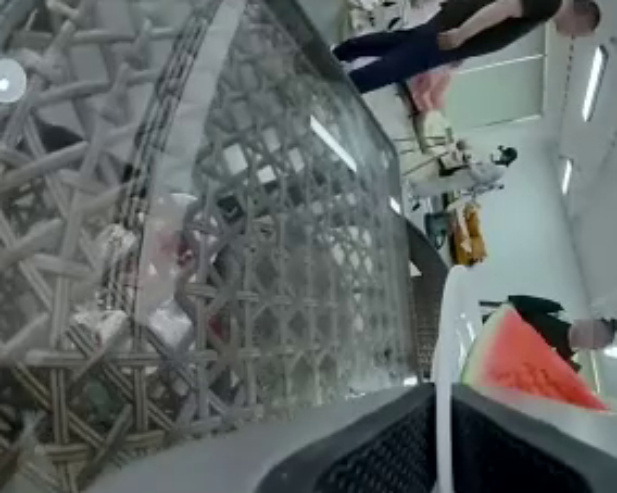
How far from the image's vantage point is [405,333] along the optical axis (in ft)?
1.519

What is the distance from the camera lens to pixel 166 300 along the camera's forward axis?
0.191m

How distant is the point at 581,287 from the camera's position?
407.4cm

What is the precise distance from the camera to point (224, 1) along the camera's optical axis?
0.254 meters

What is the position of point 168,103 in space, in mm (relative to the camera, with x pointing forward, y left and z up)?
(209, 94, 88)

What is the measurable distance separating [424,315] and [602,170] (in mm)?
4356

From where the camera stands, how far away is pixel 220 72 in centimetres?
25.2

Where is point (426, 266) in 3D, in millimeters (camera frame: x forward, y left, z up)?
(801, -297, -53)

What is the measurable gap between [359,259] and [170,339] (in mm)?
260

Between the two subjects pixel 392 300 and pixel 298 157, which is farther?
pixel 392 300

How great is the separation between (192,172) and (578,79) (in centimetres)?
524.7

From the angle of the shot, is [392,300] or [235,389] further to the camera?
[392,300]

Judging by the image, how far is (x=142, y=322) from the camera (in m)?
0.176

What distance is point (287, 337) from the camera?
269mm

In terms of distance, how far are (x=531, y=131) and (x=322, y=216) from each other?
620.0cm

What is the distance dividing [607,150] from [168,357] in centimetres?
466.9

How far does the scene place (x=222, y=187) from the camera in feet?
0.800

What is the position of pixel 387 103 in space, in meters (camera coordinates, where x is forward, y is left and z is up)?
(3.581, -0.846, 1.692)

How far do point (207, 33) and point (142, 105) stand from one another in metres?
0.093

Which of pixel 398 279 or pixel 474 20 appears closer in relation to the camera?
pixel 398 279

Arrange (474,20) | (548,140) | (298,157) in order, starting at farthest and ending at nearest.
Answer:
1. (548,140)
2. (474,20)
3. (298,157)

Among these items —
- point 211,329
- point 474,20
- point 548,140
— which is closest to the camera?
point 211,329

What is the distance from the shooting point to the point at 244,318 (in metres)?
0.237
